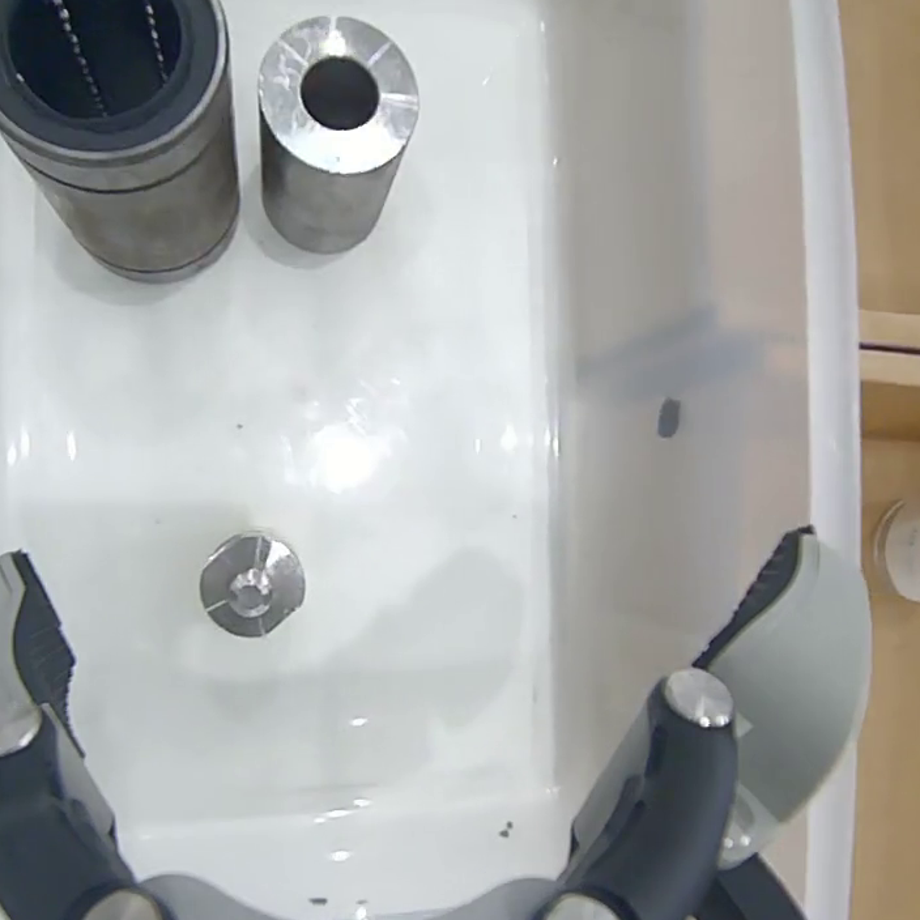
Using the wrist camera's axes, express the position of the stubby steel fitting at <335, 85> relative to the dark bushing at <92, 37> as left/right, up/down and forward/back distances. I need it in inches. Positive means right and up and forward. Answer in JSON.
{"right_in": 2.1, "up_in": -0.1, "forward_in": 0.5}
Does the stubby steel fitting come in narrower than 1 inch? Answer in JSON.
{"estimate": false}
